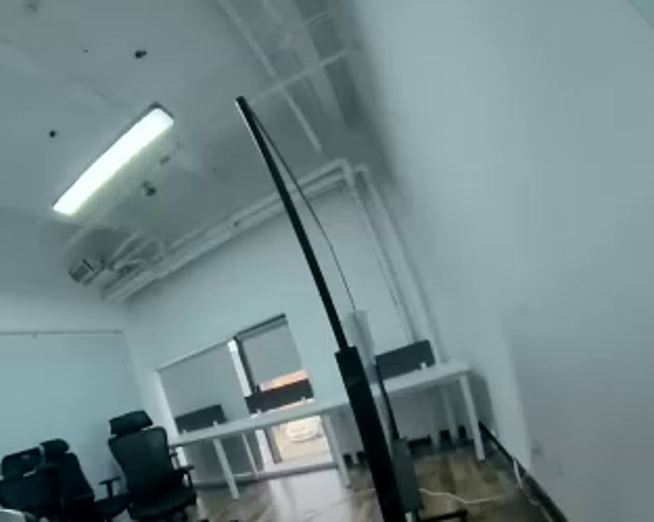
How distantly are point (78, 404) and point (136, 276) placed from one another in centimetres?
173.0

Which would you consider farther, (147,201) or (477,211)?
(147,201)

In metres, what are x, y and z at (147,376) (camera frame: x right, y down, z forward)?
(-2.372, 1.460, 3.531)

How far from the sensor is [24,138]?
6.899 ft

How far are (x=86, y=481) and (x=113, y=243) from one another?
315.6 centimetres

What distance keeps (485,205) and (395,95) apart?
1002 millimetres

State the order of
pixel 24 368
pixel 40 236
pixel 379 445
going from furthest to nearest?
1. pixel 40 236
2. pixel 24 368
3. pixel 379 445

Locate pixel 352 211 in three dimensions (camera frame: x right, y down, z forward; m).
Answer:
(0.270, -0.527, 3.574)

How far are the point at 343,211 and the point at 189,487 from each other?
311.2cm

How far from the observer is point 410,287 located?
3.248 meters

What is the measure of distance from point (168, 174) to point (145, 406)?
2867 millimetres

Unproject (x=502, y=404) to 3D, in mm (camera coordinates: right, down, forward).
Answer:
(1257, 892, 1987)

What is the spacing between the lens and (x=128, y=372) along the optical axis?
10.769 ft

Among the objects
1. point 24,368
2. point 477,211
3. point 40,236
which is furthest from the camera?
point 40,236

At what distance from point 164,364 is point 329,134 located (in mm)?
3480

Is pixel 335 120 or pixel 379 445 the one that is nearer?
pixel 379 445

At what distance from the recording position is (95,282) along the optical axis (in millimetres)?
3443

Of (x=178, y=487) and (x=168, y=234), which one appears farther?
(x=168, y=234)

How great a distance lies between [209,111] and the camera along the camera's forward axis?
2939 mm

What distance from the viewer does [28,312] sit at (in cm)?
237.5

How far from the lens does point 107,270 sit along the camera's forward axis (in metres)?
3.347

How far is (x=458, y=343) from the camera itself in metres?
2.991

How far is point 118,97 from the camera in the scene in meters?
2.334
